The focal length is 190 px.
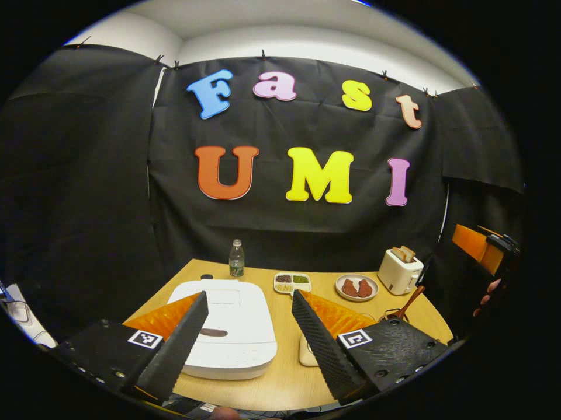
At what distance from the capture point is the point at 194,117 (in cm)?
77.5

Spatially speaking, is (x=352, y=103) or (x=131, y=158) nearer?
(x=131, y=158)

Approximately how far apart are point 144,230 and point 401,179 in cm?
138.0

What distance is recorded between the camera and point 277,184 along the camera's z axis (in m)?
0.860

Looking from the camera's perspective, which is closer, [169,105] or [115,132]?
[115,132]

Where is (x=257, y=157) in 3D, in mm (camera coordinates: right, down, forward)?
(-103, -276, 831)

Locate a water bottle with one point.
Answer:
(236, 259)

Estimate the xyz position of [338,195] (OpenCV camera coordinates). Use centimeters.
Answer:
(28.4, -7.9, 88.5)

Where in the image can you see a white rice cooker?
(228, 326)

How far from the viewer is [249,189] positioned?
0.855m

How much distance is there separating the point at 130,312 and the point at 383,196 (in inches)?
58.86

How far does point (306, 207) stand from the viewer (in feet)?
2.901

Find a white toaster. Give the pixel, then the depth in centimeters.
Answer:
(399, 269), 57.7 centimeters

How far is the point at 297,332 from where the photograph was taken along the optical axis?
0.423 m

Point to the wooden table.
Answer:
(286, 379)

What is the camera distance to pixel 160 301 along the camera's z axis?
45.0 cm

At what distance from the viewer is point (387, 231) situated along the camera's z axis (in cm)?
90.8

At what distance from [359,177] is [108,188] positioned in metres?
1.179

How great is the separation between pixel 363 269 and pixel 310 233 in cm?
43.7

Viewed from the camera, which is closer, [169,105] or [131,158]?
[131,158]

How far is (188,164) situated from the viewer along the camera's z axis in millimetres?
814
